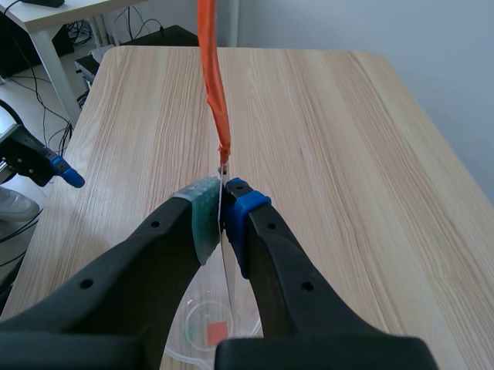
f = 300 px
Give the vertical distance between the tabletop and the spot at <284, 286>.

It's 26.2 cm up.

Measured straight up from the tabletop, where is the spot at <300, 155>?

Its height is 0.0 cm.

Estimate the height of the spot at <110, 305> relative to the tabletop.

It's 26.1 cm up.

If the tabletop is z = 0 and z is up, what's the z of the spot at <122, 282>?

Its height is 25.9 cm.

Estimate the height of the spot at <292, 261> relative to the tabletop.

It's 25.8 cm up.

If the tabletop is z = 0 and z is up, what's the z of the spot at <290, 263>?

It's 25.8 cm up.

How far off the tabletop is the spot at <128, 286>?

It's 25.7 cm up.

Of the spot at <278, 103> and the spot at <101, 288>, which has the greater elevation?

The spot at <101, 288> is higher.

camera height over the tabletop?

The camera is at 32.5 cm.

